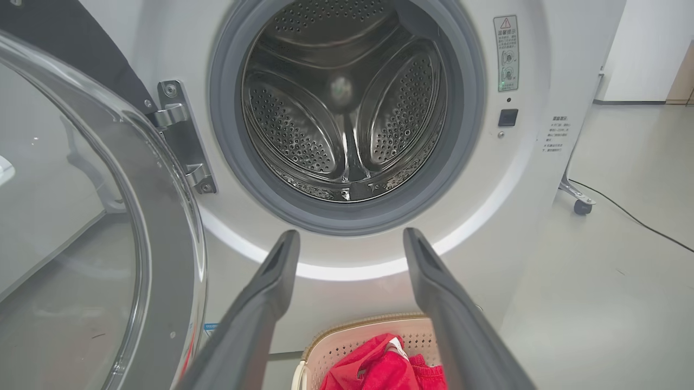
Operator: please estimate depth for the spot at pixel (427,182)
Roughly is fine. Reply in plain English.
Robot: The spot at pixel (427,182) has a depth from the camera of 14 in.
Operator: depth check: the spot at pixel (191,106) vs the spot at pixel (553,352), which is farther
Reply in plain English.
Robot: Of the pair the spot at pixel (191,106) and the spot at pixel (553,352), the one farther out is the spot at pixel (553,352).
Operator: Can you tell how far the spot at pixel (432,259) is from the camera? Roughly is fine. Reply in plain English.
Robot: From where the picture was taken, the spot at pixel (432,259) is about 3 in away.
